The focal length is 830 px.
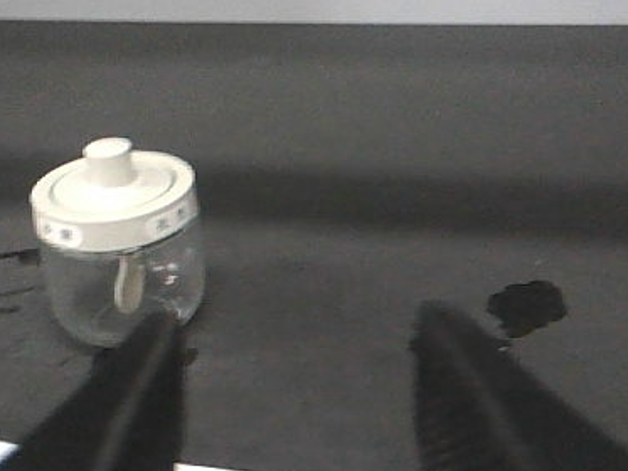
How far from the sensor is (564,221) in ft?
1.793

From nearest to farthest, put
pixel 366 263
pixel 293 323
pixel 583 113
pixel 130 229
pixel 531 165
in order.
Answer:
1. pixel 130 229
2. pixel 293 323
3. pixel 366 263
4. pixel 531 165
5. pixel 583 113

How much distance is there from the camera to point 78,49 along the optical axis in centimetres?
94.0

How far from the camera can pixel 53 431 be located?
84mm

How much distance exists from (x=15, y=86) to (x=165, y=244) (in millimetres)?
498

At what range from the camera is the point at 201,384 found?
41.3cm

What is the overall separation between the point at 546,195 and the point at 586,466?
51.6 centimetres

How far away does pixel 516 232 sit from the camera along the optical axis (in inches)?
21.07

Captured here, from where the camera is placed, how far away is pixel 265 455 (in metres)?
0.371

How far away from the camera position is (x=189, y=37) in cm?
96.5

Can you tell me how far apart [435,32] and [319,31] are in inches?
5.36

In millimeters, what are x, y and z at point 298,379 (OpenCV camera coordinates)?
(-7, 70, 415)

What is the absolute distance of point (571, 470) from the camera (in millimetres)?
81

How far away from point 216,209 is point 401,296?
6.39 inches

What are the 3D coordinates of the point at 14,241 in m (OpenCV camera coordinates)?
(-0.195, 0.004, 0.542)

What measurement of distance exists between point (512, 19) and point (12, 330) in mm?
717

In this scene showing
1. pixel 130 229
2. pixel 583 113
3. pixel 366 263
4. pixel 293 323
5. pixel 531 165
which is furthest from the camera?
pixel 583 113

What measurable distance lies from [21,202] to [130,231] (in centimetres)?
23.4

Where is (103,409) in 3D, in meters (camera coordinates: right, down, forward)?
(-0.022, 0.018, 0.088)

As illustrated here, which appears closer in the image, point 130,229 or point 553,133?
point 130,229

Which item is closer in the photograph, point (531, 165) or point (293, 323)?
point (293, 323)

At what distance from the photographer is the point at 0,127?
72.7cm

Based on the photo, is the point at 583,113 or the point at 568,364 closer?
the point at 568,364
